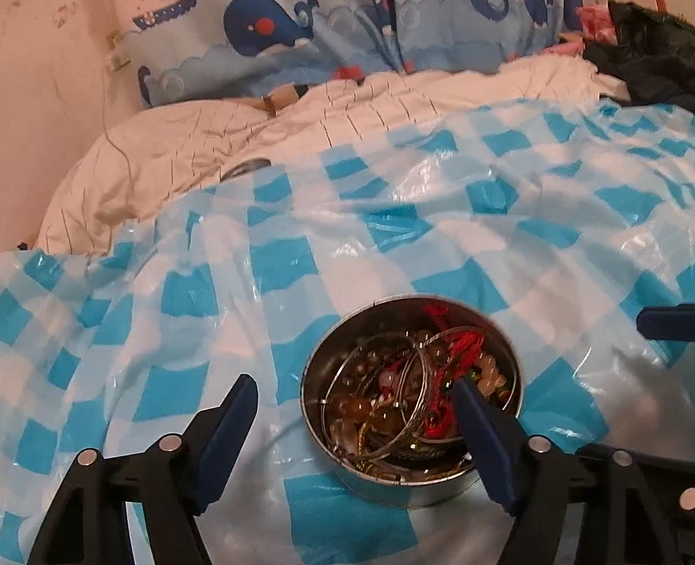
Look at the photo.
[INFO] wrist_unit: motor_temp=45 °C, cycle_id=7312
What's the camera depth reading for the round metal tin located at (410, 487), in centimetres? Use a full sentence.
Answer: The camera is separated from the round metal tin located at (410, 487) by 9.2cm.
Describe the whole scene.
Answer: A shiny blue-and-white checked sheet covers most of the view, with an open metal container of beads, bangles and red thread resting on it. Behind it are a pale striped cover and light blue fabric printed with whales. Dark gripper fingers reach in from the bottom and right edges.
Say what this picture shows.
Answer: A round metal container of beads and bangles sits on a blue-and-white checked plastic sheet, with dark gripper fingers in front of it.
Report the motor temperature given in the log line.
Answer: 45 °C
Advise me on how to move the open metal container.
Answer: Keep it level so nothing spills.
